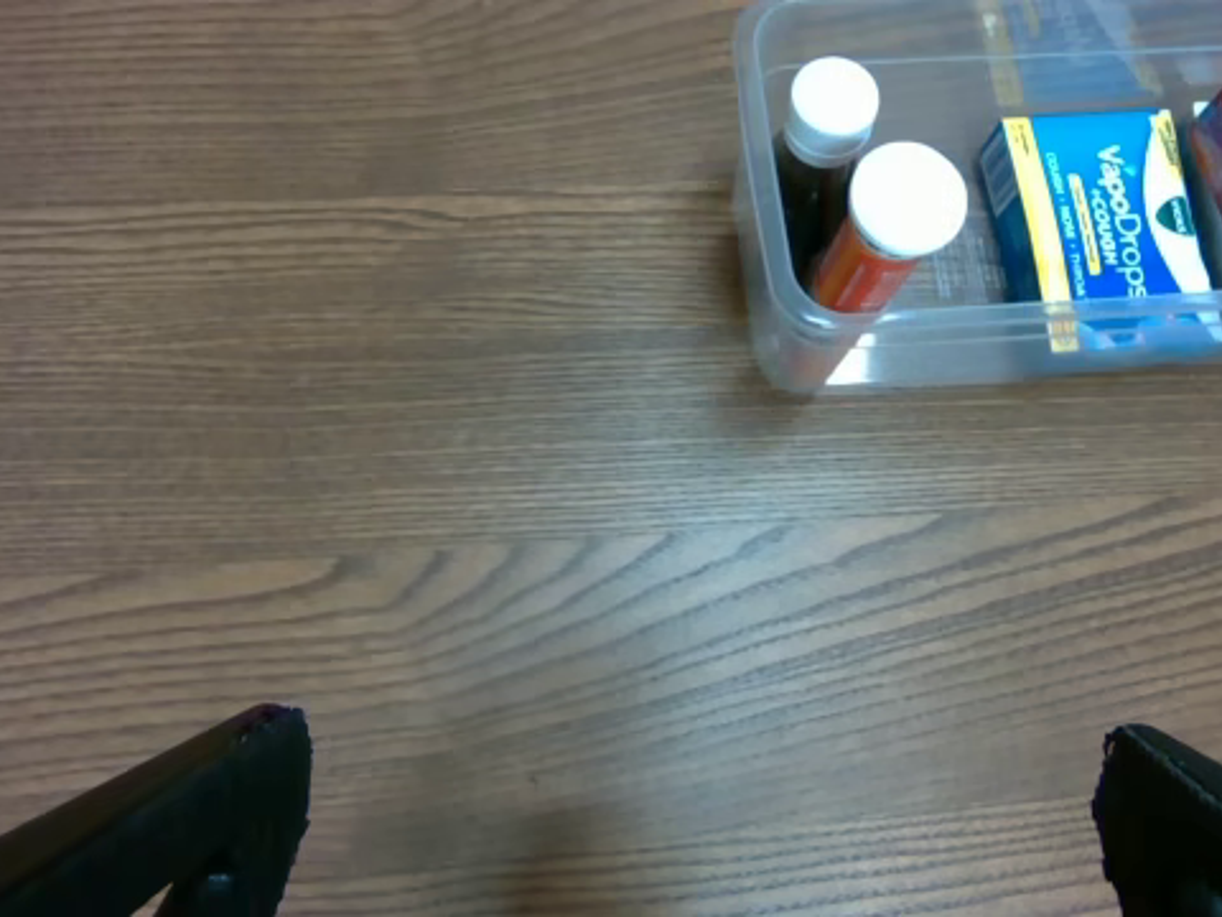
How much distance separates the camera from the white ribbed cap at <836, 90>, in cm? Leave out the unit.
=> 26.9
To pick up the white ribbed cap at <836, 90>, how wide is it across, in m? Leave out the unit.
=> 0.028
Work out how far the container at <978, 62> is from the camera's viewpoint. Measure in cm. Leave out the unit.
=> 33.5
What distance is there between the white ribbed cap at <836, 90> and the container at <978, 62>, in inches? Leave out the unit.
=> 4.1
